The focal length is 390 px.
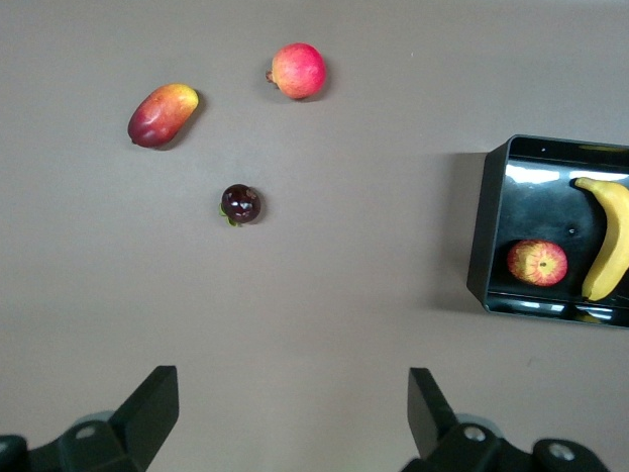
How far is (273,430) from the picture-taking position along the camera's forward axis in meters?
0.67

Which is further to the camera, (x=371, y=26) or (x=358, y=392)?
(x=358, y=392)

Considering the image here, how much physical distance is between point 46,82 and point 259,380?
1.986 ft

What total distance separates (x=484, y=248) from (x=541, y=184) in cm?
15.9

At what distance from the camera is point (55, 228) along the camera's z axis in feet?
2.17

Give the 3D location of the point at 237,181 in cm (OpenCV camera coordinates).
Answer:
(-12.4, -8.8, 63.6)

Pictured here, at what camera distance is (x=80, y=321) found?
2.209ft

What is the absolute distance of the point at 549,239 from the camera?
61.5 centimetres

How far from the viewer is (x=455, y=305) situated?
632 mm

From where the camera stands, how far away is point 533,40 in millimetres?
591

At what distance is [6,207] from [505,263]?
83.4 cm

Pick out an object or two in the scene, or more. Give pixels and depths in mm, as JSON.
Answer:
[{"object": "box", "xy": [481, 230], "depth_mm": 581}]

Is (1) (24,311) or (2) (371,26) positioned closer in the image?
(2) (371,26)

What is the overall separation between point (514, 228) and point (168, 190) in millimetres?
562

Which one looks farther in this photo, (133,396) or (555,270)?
(555,270)

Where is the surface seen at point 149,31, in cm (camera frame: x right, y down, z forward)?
(-26.2, -32.5, 62.3)

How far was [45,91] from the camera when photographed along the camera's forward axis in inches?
25.25

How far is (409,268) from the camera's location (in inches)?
24.84
